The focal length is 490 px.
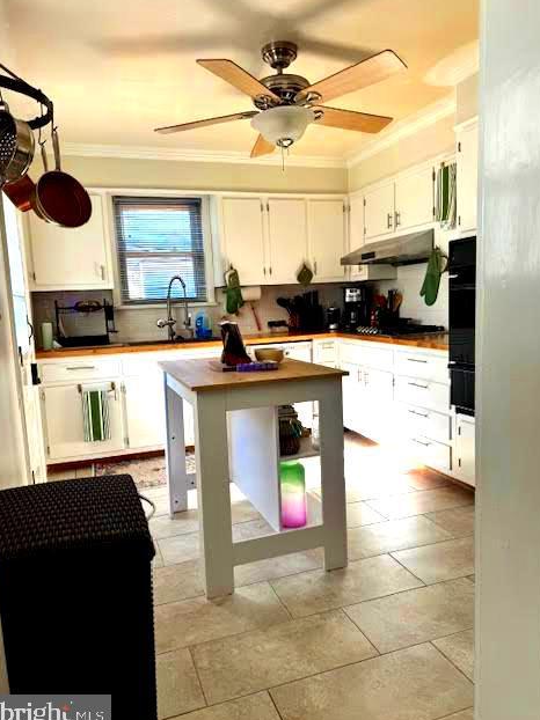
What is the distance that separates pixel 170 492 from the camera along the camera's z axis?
2.97 m

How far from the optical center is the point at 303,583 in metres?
2.17

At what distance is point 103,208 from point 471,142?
2869 mm

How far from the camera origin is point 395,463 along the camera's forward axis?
3762mm

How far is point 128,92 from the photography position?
3143mm

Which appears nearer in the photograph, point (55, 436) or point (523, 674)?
point (523, 674)

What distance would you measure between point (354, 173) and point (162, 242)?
199cm

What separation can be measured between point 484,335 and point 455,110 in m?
3.25

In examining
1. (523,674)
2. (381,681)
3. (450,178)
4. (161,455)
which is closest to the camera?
(523,674)

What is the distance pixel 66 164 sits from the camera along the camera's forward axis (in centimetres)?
411

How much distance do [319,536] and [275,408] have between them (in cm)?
64

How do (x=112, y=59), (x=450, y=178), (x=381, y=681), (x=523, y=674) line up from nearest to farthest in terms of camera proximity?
1. (x=523, y=674)
2. (x=381, y=681)
3. (x=112, y=59)
4. (x=450, y=178)

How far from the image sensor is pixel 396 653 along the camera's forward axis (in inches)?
67.6

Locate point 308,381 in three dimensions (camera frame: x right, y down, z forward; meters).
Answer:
(0.17, 0.09, 2.12)

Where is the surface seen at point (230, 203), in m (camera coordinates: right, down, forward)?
(-0.36, -1.42, 4.48)

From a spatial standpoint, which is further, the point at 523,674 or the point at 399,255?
the point at 399,255

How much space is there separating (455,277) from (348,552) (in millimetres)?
1721

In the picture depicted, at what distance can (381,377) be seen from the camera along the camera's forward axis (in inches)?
153

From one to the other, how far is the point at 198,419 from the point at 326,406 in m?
0.56

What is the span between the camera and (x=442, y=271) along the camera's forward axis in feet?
12.5

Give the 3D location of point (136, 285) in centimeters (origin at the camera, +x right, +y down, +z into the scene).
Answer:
(-123, -69, 454)

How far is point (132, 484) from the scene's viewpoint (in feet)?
4.41

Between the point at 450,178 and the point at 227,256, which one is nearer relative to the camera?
the point at 450,178
